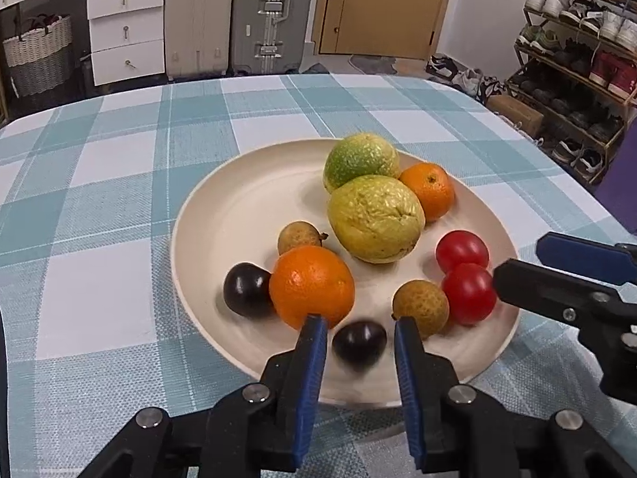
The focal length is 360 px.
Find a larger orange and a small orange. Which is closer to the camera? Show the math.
Larger orange: pixel (312, 282), depth ≈ 14.5 cm
Small orange: pixel (427, 180), depth ≈ 22.5 cm
Comparison: 14.5 < 22.5
Answer: larger orange
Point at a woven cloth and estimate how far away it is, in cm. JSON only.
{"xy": [68, 204], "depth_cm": 19.8}
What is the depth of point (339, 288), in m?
0.151
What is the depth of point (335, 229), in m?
0.190
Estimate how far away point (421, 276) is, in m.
0.208
